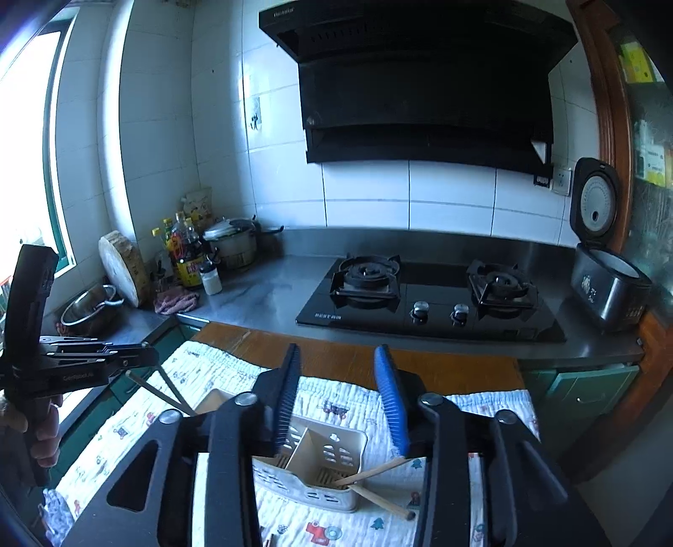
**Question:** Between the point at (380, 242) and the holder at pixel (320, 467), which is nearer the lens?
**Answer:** the holder at pixel (320, 467)

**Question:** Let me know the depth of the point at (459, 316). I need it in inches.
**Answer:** roughly 24 inches

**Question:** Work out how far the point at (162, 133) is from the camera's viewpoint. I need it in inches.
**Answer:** roughly 31 inches

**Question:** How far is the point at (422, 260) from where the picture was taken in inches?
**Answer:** roughly 37 inches

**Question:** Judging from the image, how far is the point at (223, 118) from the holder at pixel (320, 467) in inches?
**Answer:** roughly 50 inches

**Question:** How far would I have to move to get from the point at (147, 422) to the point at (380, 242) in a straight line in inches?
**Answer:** roughly 37 inches

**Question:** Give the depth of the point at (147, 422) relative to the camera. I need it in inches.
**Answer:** roughly 14 inches

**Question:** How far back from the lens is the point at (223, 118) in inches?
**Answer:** roughly 36 inches

